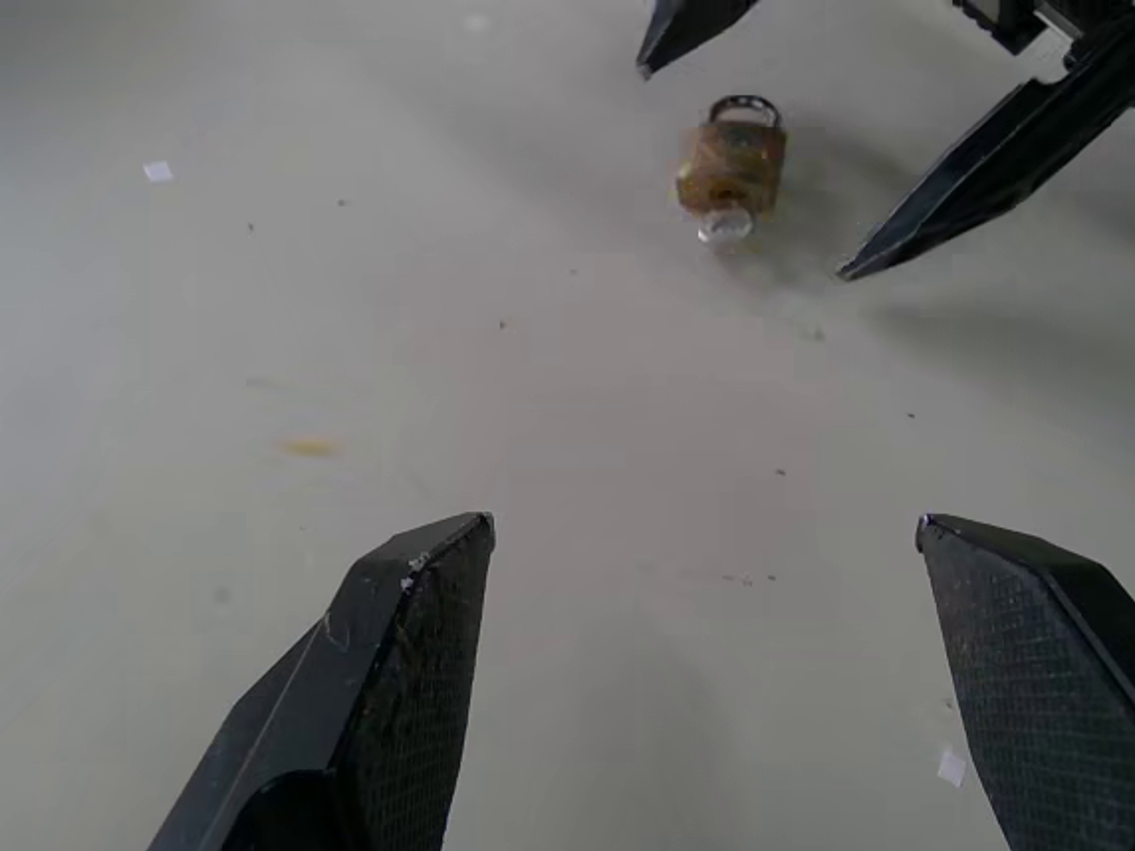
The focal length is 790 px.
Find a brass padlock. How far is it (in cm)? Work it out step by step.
Location: (729, 163)
Edge pixels: (684, 157), (780, 181)
Apparent span = √((780 - 684)² + (181 - 157)²) = 99 px
Real span ≈ 2.5 cm
Depth = focal length × real span / apparent span = 790 × 2.5 / 99 = 19.9 cm
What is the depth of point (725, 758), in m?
0.114
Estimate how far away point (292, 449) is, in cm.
15.4
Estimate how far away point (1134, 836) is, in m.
0.060
